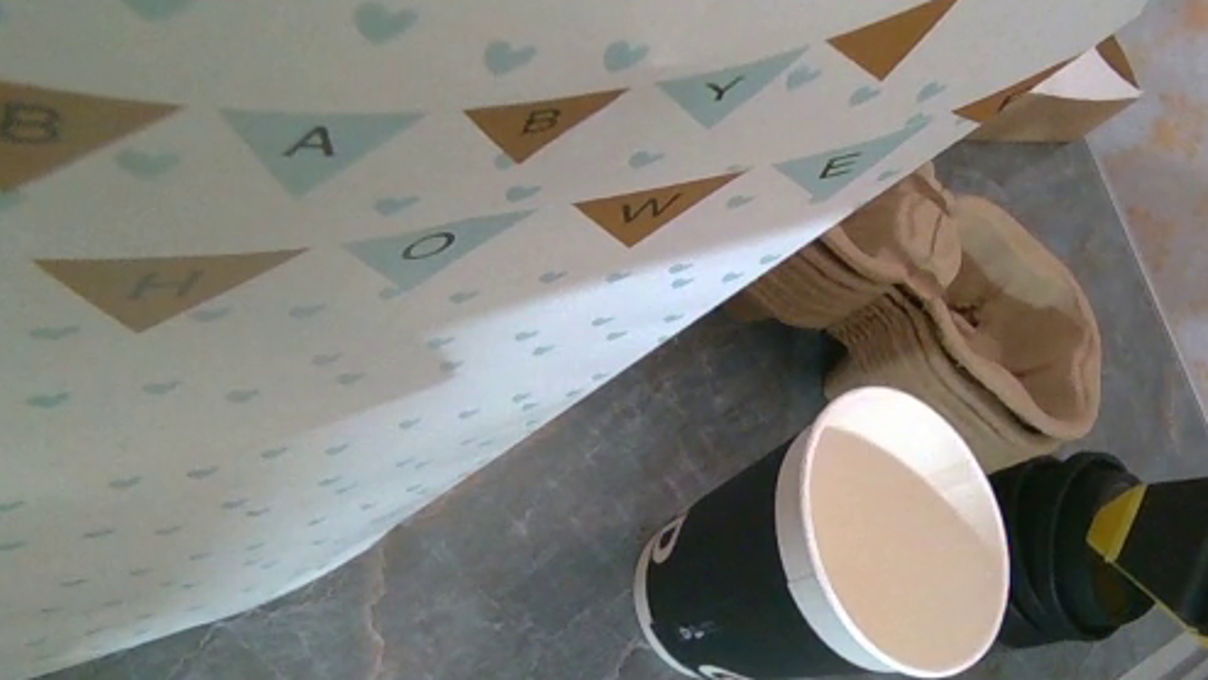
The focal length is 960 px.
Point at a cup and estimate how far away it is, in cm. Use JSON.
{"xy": [852, 554], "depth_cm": 27.3}
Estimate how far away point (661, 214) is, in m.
0.099
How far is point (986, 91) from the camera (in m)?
0.100
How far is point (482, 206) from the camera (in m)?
0.081
